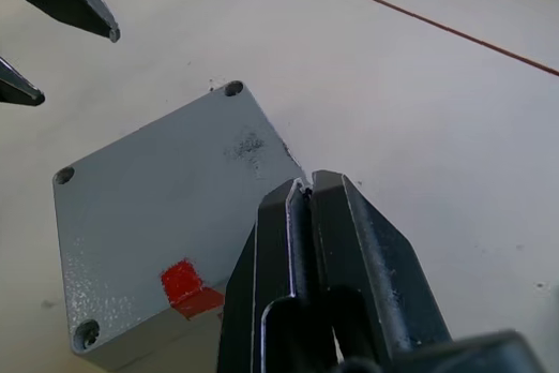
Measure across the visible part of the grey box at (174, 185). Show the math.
True span: about 9.0 cm
Opposite edges: (94, 363), (218, 89)
Span in pixels = sqrt((218 - 94)^2 + (363 - 89)^2) = 301 px
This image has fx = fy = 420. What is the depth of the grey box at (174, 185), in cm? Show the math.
Depth = focal length * true span / span in pixels = 420 * 9.0 / 301 = 12.6 cm
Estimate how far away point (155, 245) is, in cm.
11.3
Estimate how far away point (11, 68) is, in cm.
13.5
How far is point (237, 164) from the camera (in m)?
0.123
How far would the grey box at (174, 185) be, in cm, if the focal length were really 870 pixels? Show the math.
Depth = focal length * true span / span in pixels = 870 * 9.0 / 301 = 26.0 cm
